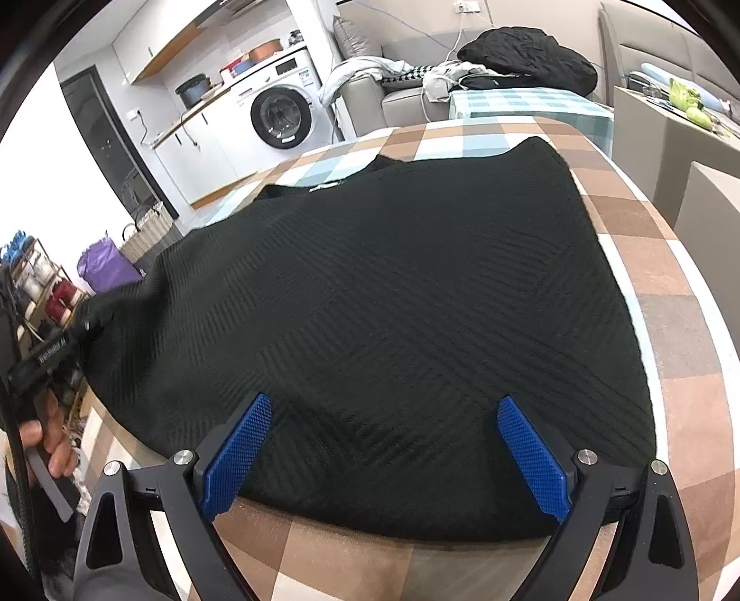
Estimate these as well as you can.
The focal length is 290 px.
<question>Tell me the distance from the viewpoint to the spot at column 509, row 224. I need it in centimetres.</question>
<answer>19cm</answer>
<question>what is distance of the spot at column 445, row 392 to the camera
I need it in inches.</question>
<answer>5in</answer>
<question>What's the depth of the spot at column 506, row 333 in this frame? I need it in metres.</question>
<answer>0.14m</answer>
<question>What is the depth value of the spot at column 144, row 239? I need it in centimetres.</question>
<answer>122cm</answer>
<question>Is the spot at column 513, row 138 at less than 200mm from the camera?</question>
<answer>no</answer>
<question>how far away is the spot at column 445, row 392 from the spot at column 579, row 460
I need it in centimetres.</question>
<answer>8cm</answer>
